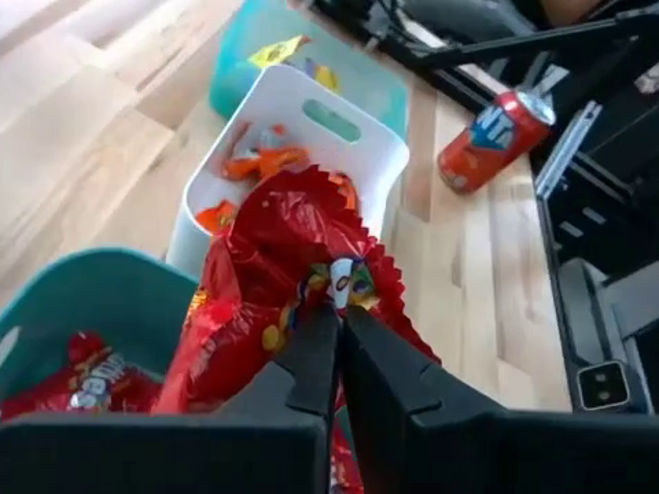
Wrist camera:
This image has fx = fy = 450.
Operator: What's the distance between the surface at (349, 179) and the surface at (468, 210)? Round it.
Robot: ~20 cm
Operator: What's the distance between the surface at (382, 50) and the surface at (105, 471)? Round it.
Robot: ~71 cm
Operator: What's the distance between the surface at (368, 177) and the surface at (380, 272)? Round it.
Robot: ~30 cm
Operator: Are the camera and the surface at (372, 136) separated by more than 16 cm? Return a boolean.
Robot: true
